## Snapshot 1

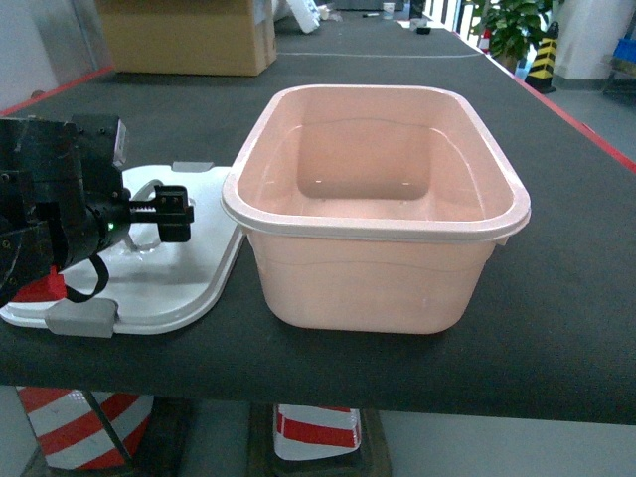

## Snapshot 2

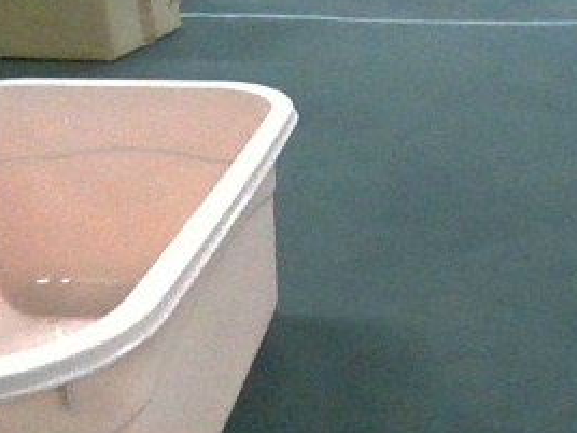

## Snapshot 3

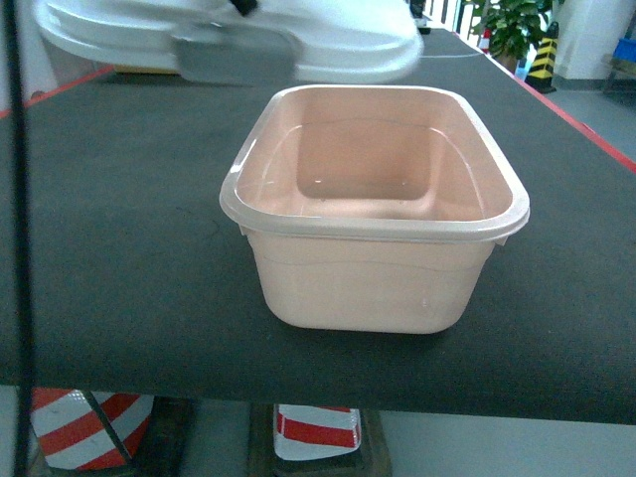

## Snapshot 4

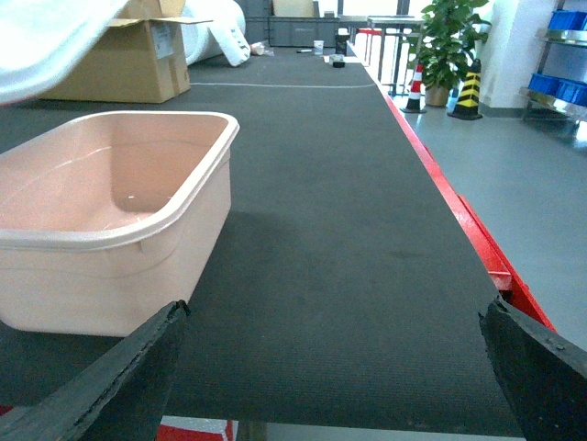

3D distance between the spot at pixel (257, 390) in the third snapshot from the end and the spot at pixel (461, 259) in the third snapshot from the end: 23.1 centimeters
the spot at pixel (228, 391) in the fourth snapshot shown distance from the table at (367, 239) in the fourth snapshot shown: 28.6 centimeters
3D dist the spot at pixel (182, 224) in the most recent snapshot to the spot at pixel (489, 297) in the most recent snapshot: 35.0 centimeters
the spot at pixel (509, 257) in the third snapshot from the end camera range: 66.9 centimeters
